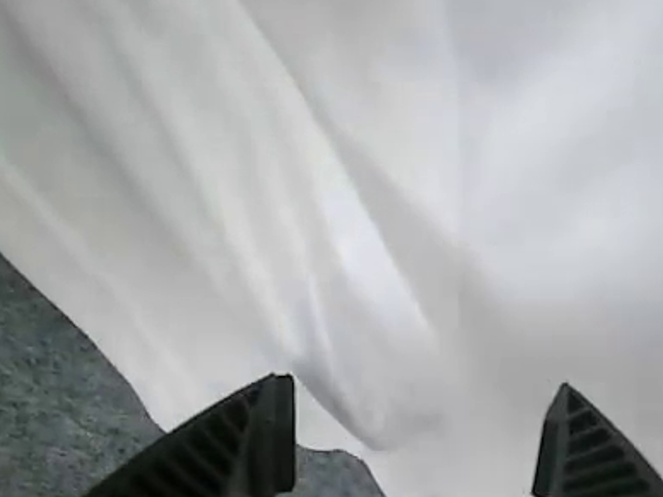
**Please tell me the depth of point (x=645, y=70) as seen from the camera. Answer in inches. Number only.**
4.9

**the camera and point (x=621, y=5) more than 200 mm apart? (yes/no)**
No

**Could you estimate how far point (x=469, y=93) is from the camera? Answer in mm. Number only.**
131

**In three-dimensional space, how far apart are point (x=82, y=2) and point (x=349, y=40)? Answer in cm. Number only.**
4.7

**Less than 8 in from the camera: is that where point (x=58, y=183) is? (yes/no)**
Yes

